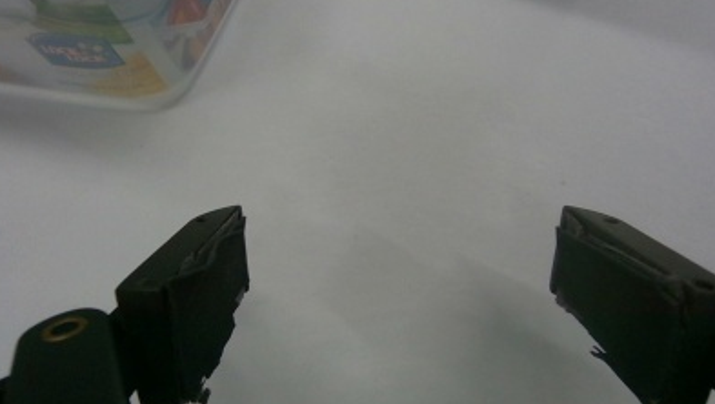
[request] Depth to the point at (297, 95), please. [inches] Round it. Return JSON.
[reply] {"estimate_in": 7}
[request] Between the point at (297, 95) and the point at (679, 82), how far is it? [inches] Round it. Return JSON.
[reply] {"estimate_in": 6}
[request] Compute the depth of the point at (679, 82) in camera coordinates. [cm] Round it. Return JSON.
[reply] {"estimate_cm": 16}
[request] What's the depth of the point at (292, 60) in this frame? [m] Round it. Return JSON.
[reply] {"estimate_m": 0.18}
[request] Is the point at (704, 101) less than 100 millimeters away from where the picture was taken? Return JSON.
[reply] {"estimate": false}
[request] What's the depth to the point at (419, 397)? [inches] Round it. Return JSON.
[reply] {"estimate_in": 5}
